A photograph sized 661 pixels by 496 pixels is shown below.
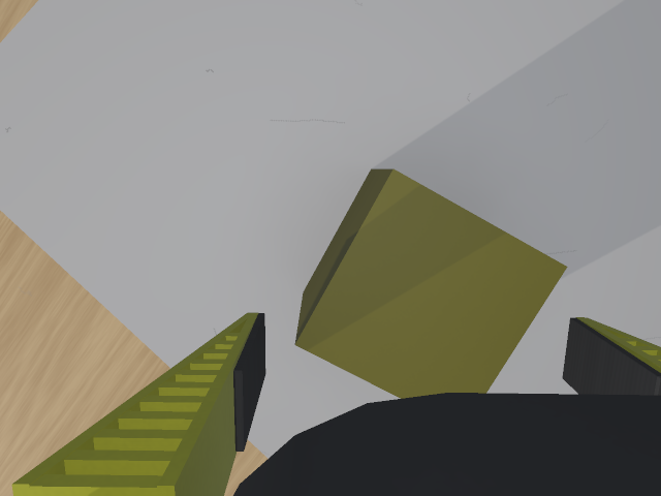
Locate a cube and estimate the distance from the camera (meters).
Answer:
(421, 291), 0.114 meters

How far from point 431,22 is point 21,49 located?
5.35 inches

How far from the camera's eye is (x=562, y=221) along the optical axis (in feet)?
0.534

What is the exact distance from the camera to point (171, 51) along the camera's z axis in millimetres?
150

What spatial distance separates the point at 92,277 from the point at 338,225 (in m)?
0.090

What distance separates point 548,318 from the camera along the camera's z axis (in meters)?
0.169

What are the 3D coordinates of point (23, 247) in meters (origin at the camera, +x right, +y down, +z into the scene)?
(-0.109, 0.000, 0.161)

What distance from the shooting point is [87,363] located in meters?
0.169

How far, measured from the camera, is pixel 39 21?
148mm

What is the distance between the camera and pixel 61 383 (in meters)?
0.170

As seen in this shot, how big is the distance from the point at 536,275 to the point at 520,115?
69 millimetres

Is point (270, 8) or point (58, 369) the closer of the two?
point (270, 8)

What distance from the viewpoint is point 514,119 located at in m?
0.156

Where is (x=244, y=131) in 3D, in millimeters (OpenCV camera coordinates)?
(-30, -40, 155)

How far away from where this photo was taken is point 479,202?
0.161 m
